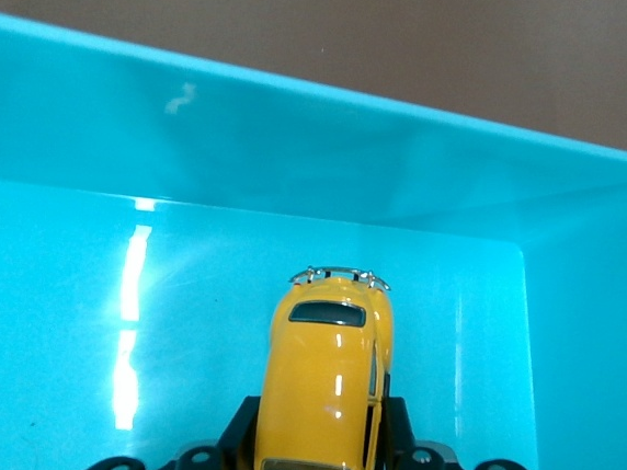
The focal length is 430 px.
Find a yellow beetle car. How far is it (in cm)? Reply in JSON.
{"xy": [328, 373], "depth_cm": 13.5}
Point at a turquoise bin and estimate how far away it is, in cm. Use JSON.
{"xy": [169, 183], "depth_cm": 19.3}
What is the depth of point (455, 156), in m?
0.17
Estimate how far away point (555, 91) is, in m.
0.30
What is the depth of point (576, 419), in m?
0.22
